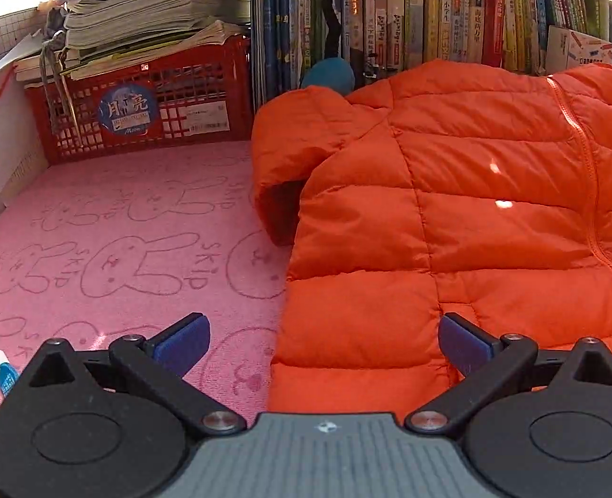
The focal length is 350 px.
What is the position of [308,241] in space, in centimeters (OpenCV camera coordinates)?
(0.1, -0.4, 20.2)

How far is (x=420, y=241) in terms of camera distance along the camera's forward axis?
0.629 feet

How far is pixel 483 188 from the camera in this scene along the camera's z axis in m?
0.212

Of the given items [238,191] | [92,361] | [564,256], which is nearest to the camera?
[92,361]

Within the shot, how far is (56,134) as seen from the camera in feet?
1.428

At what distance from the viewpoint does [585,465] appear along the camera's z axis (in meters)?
0.036

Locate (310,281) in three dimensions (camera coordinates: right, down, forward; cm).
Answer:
(0.2, 1.7, 18.7)

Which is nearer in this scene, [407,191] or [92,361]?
[92,361]

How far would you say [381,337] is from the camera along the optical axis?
0.523ft

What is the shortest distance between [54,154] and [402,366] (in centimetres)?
58.9

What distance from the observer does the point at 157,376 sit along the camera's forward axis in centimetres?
7.7

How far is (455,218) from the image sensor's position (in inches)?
7.80

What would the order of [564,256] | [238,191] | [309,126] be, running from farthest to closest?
1. [238,191]
2. [309,126]
3. [564,256]

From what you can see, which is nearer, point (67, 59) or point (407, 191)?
point (407, 191)

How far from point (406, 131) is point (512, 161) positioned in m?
0.083

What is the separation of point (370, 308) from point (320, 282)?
0.101 ft

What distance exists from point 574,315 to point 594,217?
0.110 meters

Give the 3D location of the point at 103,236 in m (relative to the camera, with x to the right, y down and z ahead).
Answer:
(-0.192, -0.010, 0.295)

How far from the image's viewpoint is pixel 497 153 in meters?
0.222

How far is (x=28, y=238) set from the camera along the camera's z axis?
0.302 metres

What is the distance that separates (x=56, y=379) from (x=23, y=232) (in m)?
0.355

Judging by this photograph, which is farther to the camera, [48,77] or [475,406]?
[48,77]

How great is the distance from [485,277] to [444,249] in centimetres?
3.0
